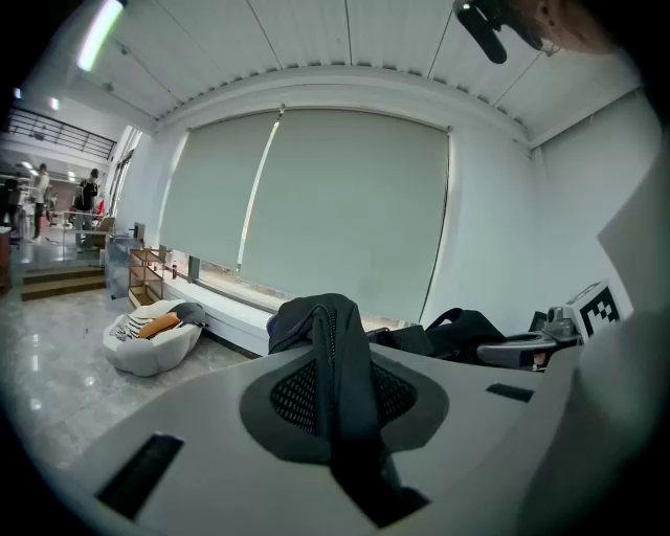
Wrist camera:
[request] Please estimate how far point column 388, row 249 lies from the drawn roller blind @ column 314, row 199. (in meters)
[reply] 0.76 meters
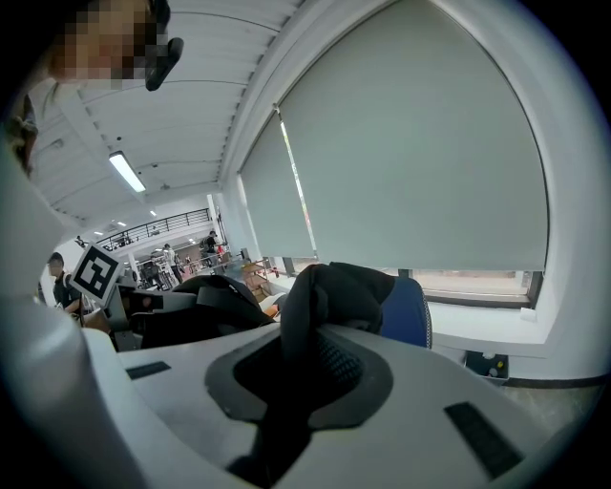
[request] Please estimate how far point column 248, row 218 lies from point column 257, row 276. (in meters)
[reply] 1.18 meters
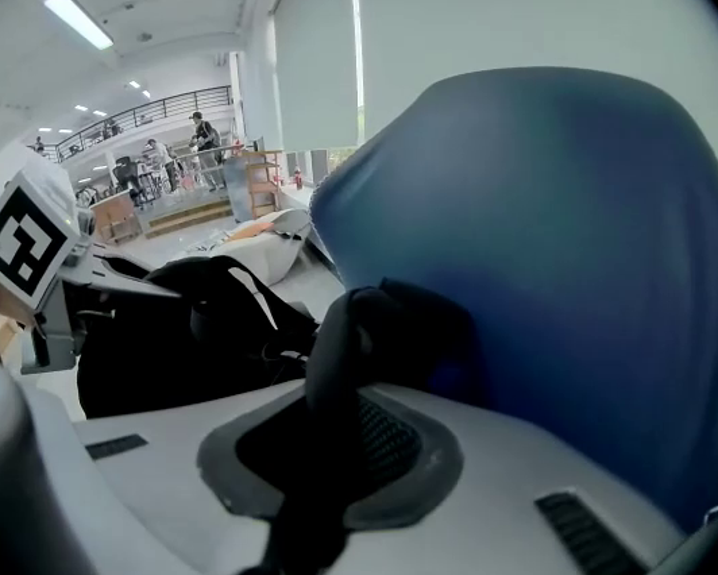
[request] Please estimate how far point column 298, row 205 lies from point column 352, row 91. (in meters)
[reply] 0.90 meters
